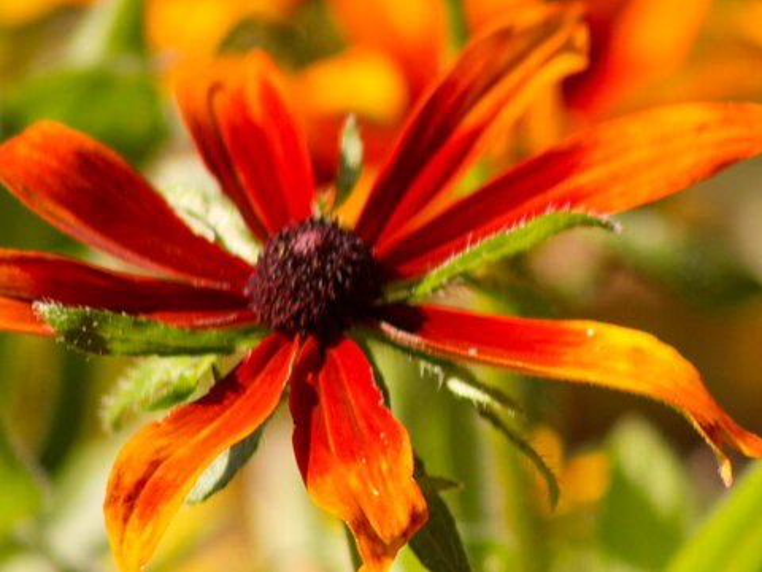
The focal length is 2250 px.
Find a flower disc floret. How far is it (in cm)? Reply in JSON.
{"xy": [315, 280], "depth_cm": 25.2}
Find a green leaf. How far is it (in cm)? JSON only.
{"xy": [497, 250], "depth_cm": 24.8}
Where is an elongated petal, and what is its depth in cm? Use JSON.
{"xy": [610, 170], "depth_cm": 25.5}
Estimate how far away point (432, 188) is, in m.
0.268
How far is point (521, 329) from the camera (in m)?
0.244
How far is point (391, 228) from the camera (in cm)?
26.9
